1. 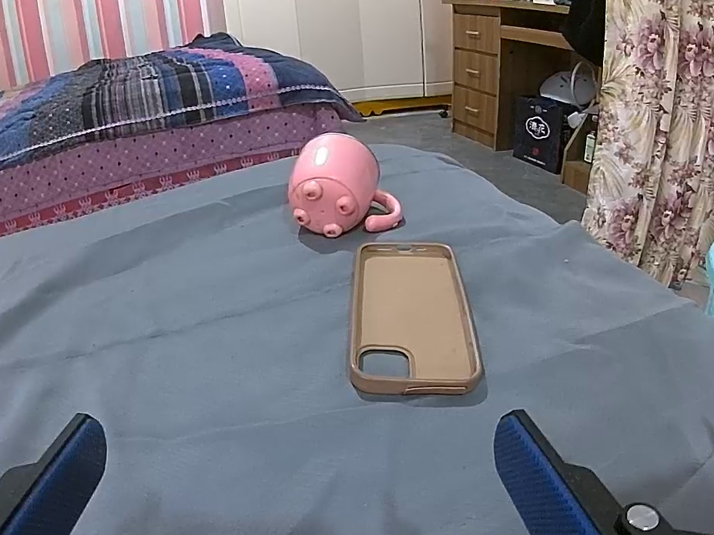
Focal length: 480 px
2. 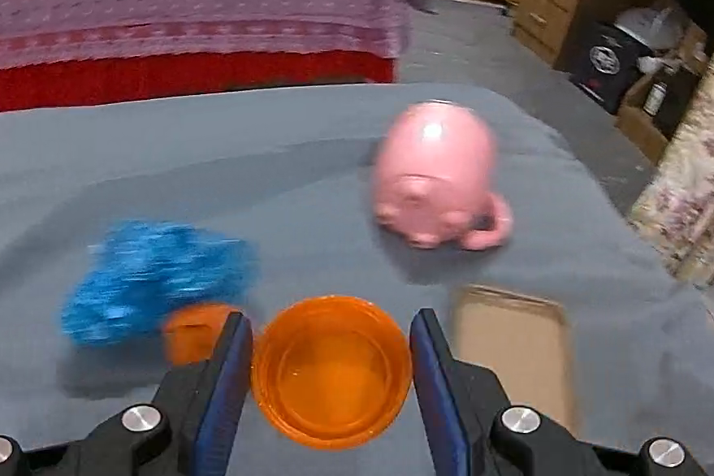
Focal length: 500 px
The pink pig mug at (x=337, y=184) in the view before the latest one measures 8.1 cm across.
